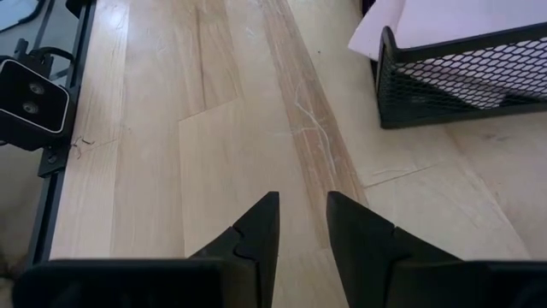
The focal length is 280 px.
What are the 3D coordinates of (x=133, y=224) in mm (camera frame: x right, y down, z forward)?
(-79, 38, 155)

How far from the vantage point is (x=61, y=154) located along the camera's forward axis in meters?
0.196

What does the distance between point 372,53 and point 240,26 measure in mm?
112

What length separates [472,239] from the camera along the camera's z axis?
10.7 cm

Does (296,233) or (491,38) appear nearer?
(491,38)

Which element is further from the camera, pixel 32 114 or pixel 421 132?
pixel 32 114

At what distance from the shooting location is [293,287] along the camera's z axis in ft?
0.386

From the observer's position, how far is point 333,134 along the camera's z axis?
0.143m

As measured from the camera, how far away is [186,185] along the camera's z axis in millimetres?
156

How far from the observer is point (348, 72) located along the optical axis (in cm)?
15.8

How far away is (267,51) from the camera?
0.184 metres

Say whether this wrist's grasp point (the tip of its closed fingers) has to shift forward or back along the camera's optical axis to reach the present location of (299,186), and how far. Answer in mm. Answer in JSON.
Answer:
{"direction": "forward", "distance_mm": 28}

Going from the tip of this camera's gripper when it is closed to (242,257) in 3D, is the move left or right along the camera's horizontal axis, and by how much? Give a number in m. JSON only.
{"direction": "left", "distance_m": 0.018}

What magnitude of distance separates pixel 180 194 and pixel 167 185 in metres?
0.012

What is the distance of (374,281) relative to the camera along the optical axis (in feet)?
0.211

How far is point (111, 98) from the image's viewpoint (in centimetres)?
21.0

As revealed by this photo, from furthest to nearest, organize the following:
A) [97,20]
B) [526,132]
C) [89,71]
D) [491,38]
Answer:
1. [97,20]
2. [89,71]
3. [526,132]
4. [491,38]

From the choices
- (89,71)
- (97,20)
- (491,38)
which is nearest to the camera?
(491,38)

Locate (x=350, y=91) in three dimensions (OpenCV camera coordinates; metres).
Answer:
(0.041, -0.035, 0.152)

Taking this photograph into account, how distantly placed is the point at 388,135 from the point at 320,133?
0.110 feet

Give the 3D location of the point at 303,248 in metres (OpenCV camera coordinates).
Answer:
(0.013, 0.041, 0.123)

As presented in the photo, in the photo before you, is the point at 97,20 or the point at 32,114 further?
the point at 97,20

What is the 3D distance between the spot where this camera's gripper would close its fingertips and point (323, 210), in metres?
0.023

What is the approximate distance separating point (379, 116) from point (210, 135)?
95mm

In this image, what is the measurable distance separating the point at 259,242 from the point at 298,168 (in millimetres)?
78

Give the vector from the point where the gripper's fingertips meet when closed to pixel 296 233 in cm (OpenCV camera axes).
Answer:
(-0.1, 1.7, 1.8)
